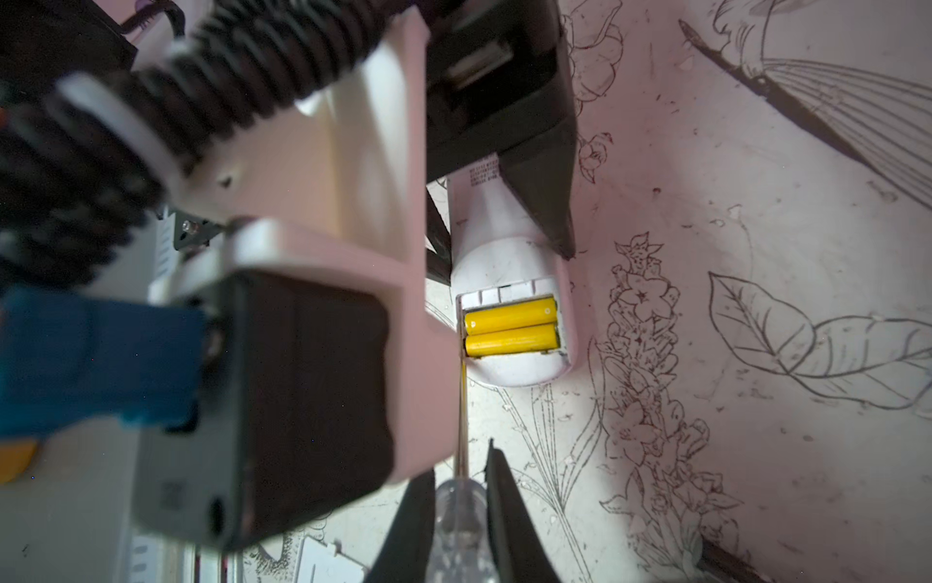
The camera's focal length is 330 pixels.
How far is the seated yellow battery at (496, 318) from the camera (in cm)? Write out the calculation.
True size ≈ 4.2 cm
Edge pixels: (465, 323), (556, 309)
Size in pixels = sqrt((556 - 465)^2 + (323 - 309)^2) = 92 px
Distance from the camera = focal length * true size / size in pixels = 330 * 4.2 / 92 = 15.1 cm
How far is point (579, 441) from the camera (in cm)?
14.3
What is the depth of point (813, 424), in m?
0.113
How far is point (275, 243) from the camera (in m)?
0.041
